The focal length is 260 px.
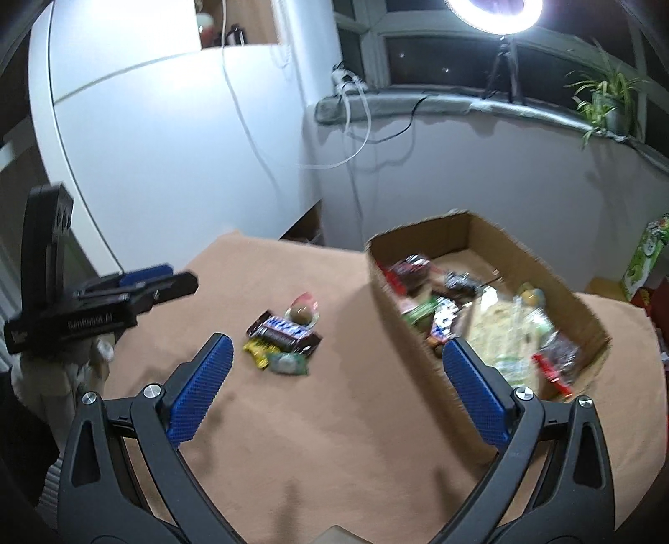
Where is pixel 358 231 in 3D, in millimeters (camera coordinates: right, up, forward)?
(75, 109, 858)

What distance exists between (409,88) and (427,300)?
129.4cm

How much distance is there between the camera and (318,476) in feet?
0.520

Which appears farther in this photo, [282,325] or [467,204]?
[467,204]

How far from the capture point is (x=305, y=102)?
2.106 ft

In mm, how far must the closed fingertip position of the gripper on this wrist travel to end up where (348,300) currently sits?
181

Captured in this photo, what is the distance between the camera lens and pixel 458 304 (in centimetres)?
25.4

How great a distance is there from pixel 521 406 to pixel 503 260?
0.270 metres

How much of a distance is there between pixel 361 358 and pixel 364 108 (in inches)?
23.68

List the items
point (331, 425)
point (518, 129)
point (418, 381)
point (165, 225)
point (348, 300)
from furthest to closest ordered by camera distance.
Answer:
1. point (518, 129)
2. point (165, 225)
3. point (348, 300)
4. point (418, 381)
5. point (331, 425)

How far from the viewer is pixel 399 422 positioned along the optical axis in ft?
0.617

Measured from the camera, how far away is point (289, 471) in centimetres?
16.3

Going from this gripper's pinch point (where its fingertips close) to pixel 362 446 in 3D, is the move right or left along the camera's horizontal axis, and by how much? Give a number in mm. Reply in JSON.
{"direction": "right", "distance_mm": 21}

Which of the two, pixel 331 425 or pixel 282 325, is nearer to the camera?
pixel 331 425

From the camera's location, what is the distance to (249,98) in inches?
18.67

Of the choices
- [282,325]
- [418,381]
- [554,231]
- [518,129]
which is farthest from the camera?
[554,231]

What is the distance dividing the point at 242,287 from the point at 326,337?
0.516 feet

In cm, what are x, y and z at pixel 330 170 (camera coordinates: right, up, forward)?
(-1.6, 28.8, 75.6)

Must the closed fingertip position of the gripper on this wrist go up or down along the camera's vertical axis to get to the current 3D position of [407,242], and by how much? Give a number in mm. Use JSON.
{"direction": "up", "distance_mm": 63}

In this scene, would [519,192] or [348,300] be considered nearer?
[348,300]

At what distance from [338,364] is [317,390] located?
35 millimetres

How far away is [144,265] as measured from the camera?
1.161 feet

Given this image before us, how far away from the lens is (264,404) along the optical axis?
0.217 m

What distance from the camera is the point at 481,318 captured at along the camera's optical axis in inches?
8.30

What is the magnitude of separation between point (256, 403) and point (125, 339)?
10.71 inches

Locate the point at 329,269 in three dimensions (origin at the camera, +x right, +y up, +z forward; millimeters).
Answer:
(-9, -8, 356)

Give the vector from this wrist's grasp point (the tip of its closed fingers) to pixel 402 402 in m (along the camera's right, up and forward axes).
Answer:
(0.058, -0.088, 0.073)
